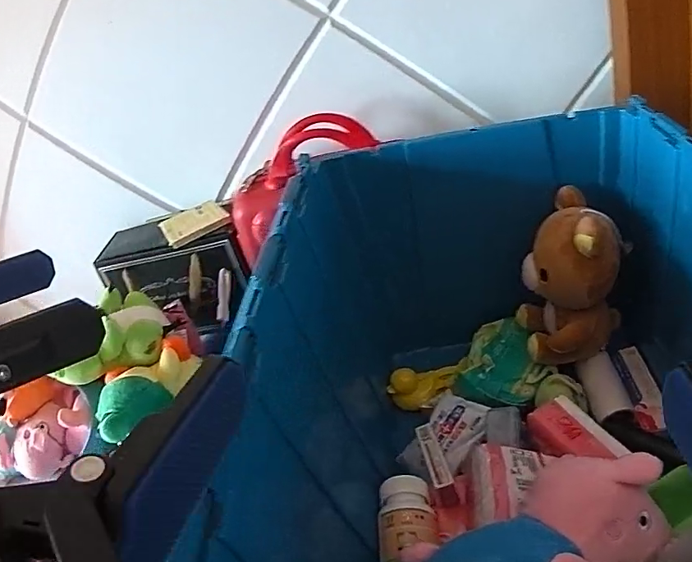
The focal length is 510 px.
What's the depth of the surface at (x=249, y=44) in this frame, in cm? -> I'd estimate 72.2 cm.
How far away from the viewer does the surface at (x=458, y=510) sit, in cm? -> That's 42.0 cm.
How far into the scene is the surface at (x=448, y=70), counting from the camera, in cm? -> 74.0 cm.
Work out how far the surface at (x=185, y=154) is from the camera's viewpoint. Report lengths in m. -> Estimated at 0.826 m.
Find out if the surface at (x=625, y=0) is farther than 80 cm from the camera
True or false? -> false
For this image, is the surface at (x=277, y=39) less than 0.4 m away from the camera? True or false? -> false
